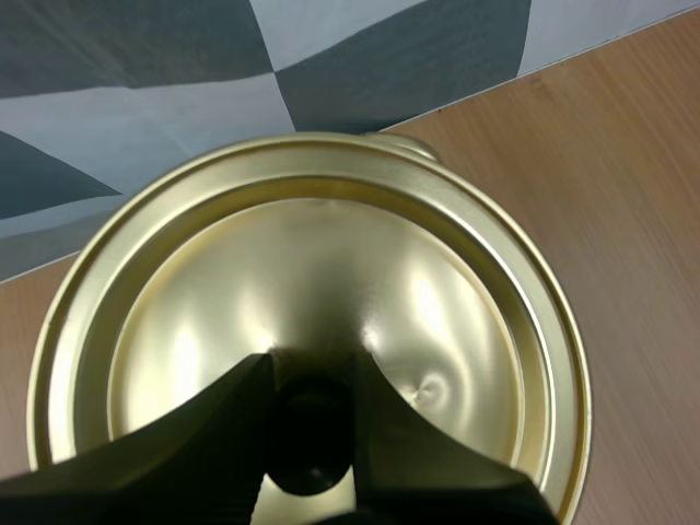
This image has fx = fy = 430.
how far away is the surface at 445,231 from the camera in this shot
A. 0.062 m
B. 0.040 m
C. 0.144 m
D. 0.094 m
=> C
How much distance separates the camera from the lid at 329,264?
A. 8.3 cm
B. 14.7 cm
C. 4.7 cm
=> B
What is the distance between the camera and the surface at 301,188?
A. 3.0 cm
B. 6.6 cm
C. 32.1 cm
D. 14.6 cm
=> D
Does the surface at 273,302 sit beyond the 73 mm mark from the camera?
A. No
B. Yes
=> B
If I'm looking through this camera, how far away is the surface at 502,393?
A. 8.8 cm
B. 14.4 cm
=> B
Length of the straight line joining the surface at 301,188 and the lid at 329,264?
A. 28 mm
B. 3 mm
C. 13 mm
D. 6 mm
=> A
